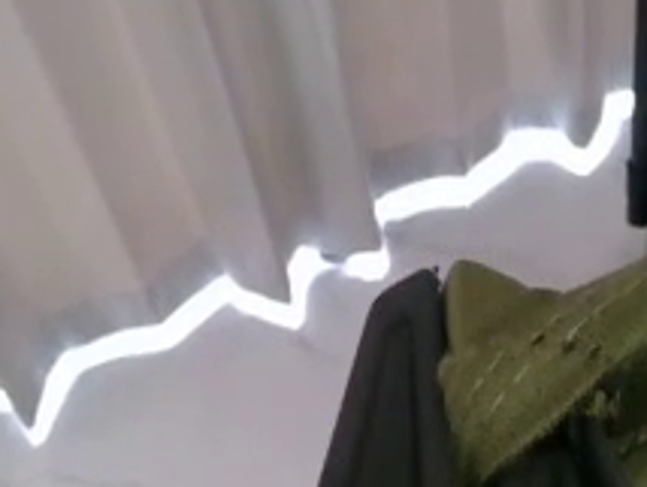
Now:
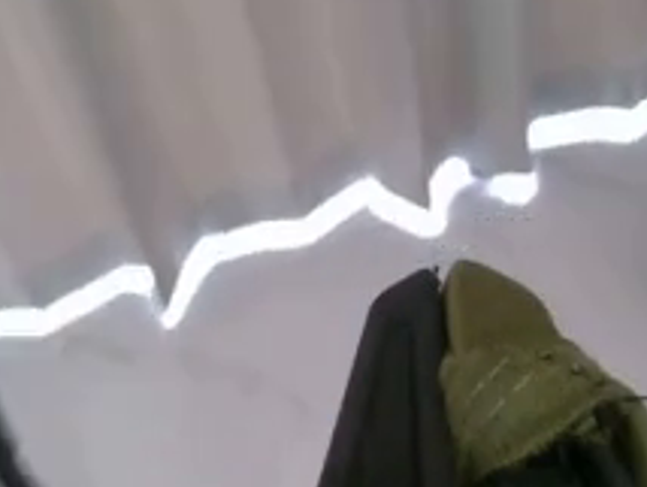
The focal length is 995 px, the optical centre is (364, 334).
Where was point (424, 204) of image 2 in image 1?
[283, 295]
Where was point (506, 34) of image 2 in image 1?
[334, 122]
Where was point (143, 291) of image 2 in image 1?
[7, 410]
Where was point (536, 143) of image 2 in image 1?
[383, 218]
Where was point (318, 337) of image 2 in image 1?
[191, 439]
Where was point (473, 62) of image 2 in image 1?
[307, 151]
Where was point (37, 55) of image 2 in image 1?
out of view
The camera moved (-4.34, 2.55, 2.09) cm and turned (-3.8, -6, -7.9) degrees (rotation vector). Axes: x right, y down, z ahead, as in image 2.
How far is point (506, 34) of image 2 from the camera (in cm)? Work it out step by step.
Match in image 1: (334, 122)
Lens distortion: small
With the camera's turn undone = (334, 122) rotated by (3.8, 6, 7.9) degrees = (473, 56)
Shift in x = 473 - 506 = -33 px
Pixels from centre = 473 - 364 = 109 px
Depth = (focal length * move right - pixels from centre * move ahead) / shift = (995 * (-4.34) - 109 * 2.09) / (-33) = (-4318.3 - 227.81) / (-33) = -4546.11 / (-33) = 137.8 cm
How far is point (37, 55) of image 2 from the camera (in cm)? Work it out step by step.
Match in image 1: out of view, so can't triangulate
Estimated depth ≈ 117.9 cm
